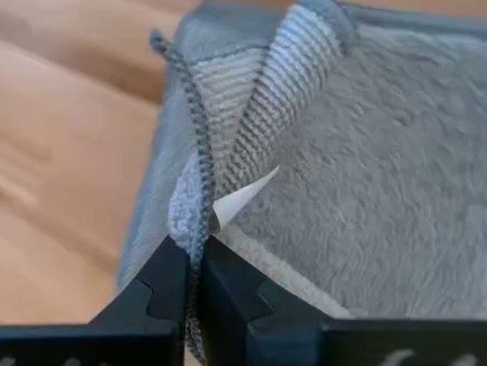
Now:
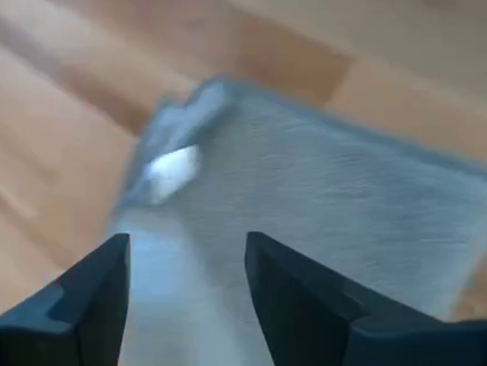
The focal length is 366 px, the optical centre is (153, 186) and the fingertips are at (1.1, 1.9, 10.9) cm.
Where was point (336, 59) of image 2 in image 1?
out of view
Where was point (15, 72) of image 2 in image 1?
out of view
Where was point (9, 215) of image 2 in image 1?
[12, 206]
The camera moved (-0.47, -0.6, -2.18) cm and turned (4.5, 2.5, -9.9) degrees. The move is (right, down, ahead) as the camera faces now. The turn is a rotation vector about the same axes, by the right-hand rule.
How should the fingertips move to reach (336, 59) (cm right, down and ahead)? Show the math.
Same point in image 1: out of view, so can't triangulate
Estimated depth ≈ 17.5 cm
Right of the camera ≈ 8.9 cm
Down from the camera ≈ -6.1 cm
From the fingertips = (right, down, depth) − fingertips = (8.9, -6.1, 17.5) − (1.1, 1.9, 10.9) = (7.8, -8.0, 6.6) cm
Would closing now pinch that exact spot? no
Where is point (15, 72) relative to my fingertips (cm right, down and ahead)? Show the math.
Same point in image 1: out of view, so can't triangulate
Estimated depth ≈ 25.5 cm
Right of the camera = (x − centre x) × depth / focal length = (15 − 153) × 25.5 / 366 = -9.6 cm
Down from the camera = (y − centre y) × depth / focal length = (72 − 186) × 25.5 / 366 = -7.9 cm
From the fingertips = (right, down, depth) − fingertips = (-9.6, -7.9, 25.5) − (1.1, 1.9, 10.9) = (-10.7, -9.8, 14.6) cm
Would closing now pinch that exact spot? no
